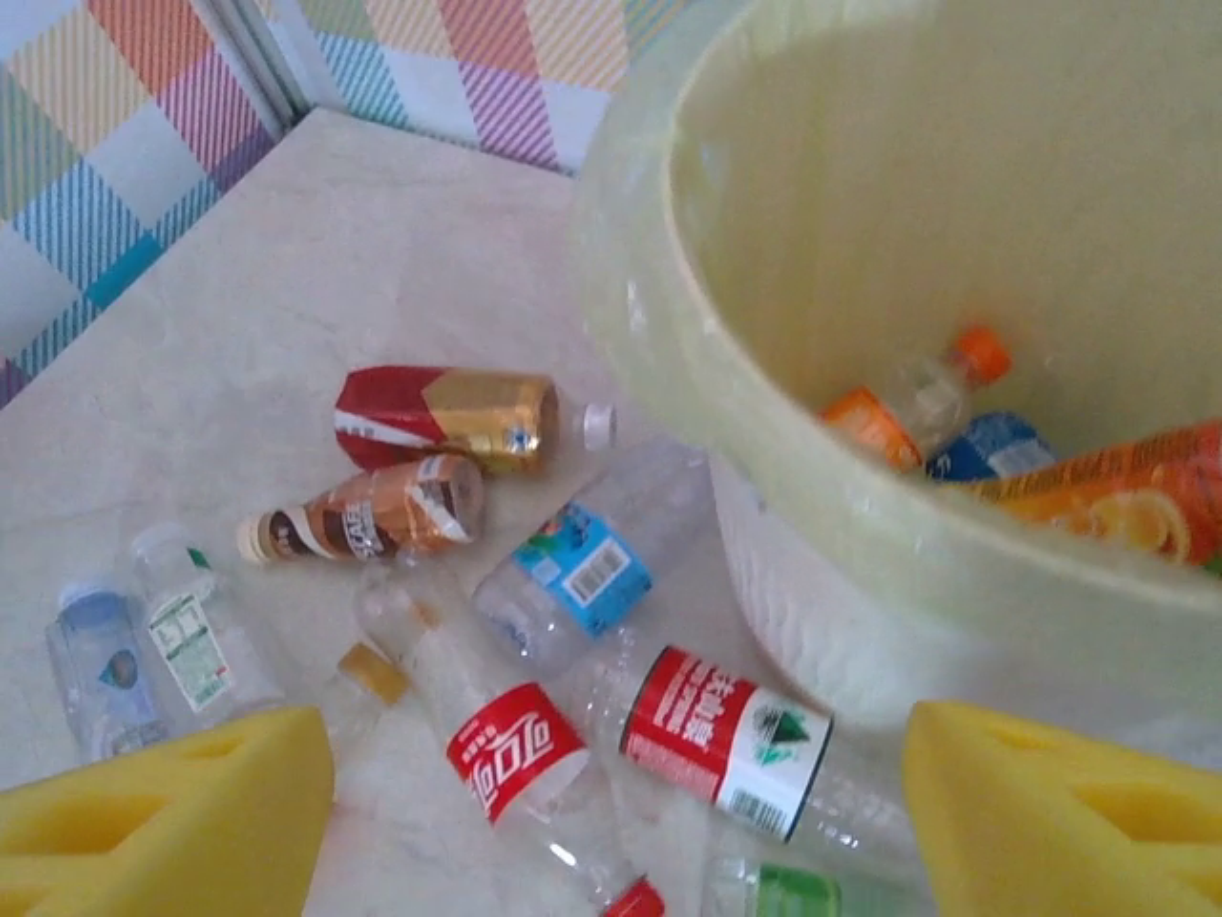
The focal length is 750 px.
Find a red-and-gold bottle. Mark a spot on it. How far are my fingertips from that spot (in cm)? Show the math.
Where the fingertips would meet: at (614, 744), depth ~ 9.3 cm
Red-and-gold bottle: at (449, 417), depth ~ 47.5 cm
Ahead = object depth - fingertip depth = 47.5 - 9.3 = 38.2 cm
Right of the fingertips ~ -9.8 cm
Down from the fingertips ~ -6.3 cm
Straight-line distance = sqrt(ahead**2 + right**2 + down**2) = sqrt(38.2**2 + (-9.8)**2 + (-6.3)**2) = 39.9 cm
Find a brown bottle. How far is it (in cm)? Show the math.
Location: (371, 509)
Edges: (239, 551), (486, 491)
Size in pixels = sqrt((486 - 239)**2 + (551 - 491)**2) = 254 px
True size ~ 17.0 cm
Depth = focal length * true size / size in pixels = 750 * 17.0 / 254 = 50.2 cm
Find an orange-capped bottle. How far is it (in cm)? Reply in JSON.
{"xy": [917, 404], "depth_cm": 42.7}
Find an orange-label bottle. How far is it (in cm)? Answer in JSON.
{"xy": [1129, 488], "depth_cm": 29.3}
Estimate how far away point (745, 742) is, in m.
0.35
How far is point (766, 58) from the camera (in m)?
0.26
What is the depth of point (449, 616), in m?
0.43
